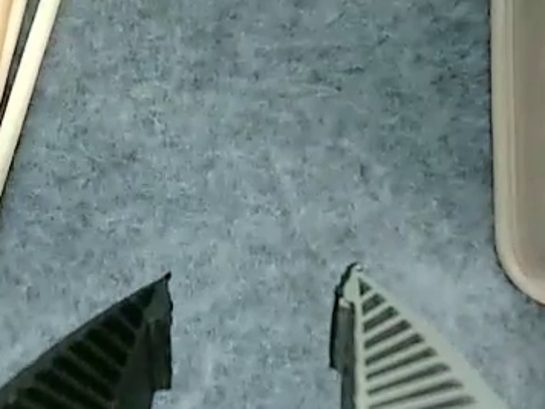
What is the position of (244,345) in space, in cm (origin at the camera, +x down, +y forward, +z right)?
(3.8, 18.7, -0.8)

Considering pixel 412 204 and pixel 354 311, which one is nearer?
pixel 354 311

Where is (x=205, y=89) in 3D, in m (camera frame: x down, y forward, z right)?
(-0.032, 0.193, -0.019)

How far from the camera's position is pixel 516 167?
0.189 meters

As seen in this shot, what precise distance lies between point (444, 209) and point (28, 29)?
0.127 metres

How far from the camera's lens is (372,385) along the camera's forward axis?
101mm

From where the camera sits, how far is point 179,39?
19.4cm

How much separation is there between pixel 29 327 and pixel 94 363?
0.089 metres

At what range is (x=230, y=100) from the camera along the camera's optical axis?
193 millimetres

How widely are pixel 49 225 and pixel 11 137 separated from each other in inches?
1.07

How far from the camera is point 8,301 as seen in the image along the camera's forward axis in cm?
18.7

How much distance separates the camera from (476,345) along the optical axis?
0.188 meters

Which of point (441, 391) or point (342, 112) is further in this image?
point (342, 112)

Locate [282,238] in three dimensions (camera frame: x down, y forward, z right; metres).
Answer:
(0.009, 0.190, 0.003)

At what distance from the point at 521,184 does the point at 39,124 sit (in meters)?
0.132

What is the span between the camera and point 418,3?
19.6 cm

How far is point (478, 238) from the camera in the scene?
19.1 centimetres

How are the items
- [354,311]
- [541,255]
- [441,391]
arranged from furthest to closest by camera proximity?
[541,255] > [354,311] > [441,391]

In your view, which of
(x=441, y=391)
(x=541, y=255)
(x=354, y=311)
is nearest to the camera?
(x=441, y=391)

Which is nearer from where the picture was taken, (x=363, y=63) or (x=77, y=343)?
(x=77, y=343)

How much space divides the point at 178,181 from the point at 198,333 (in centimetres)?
4.2

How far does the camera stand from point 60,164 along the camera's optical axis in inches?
7.51

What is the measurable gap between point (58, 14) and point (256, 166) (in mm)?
72
